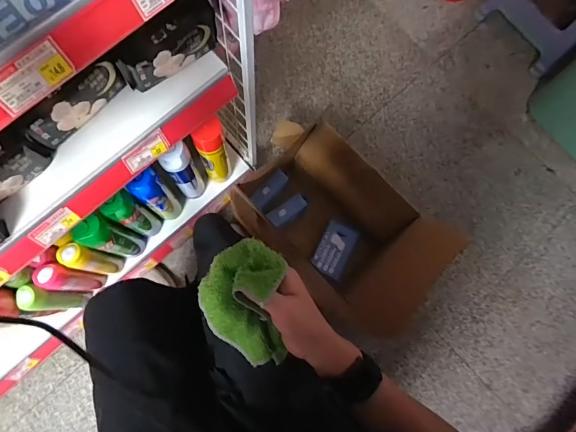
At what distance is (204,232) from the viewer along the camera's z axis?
2.122 feet

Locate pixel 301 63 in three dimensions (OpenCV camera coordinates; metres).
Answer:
(0.037, -0.466, 1.189)

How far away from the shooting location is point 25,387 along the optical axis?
0.930 meters

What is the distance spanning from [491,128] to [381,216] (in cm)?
45.8

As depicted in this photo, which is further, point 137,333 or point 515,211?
point 515,211

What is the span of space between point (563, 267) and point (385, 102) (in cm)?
66.7

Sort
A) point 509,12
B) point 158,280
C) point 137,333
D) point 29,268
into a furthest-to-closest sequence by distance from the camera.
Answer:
point 509,12, point 158,280, point 29,268, point 137,333

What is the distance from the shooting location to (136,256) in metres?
0.922

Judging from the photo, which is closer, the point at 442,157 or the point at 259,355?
the point at 259,355

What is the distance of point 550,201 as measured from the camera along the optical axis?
115.0cm

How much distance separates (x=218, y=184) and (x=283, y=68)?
17.65 inches

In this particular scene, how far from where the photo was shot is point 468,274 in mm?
1104

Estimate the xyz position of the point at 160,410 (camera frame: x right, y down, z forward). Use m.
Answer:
(-0.174, 0.264, 0.510)

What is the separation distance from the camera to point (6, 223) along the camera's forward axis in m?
0.537

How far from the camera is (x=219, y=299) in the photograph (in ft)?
1.384

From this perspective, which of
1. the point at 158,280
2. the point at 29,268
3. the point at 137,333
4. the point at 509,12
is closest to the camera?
the point at 137,333

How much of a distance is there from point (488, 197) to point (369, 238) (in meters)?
0.386

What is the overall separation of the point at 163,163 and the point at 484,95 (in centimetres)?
97.2

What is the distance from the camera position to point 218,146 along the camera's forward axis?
789 mm

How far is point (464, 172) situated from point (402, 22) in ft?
1.651

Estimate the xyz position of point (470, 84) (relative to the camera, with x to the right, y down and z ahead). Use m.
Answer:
(0.542, -0.393, 1.205)

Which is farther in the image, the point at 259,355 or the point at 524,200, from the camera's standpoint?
the point at 524,200

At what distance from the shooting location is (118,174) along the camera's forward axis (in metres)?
0.587
